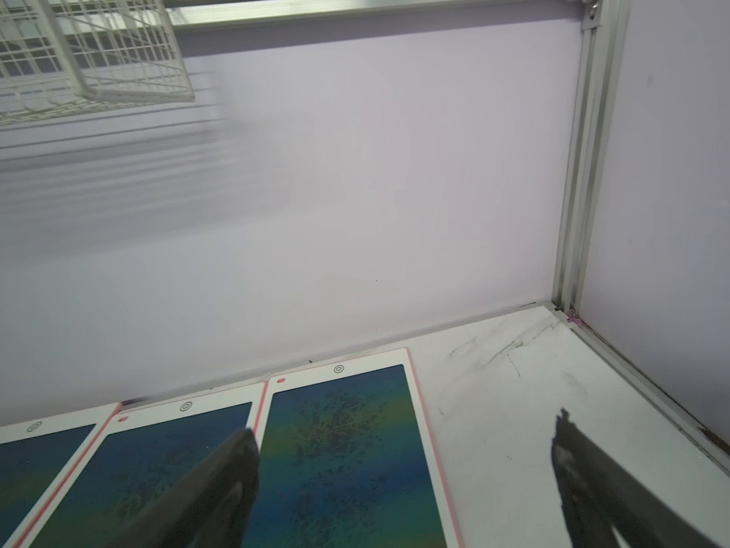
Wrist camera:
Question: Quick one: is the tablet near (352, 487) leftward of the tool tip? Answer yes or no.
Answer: Yes.

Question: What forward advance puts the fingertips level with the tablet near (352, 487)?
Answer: 4.2in.

